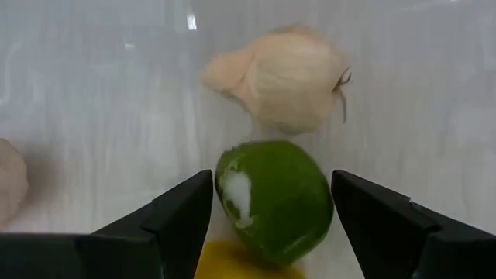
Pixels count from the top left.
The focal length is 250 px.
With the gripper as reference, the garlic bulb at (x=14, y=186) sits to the left.
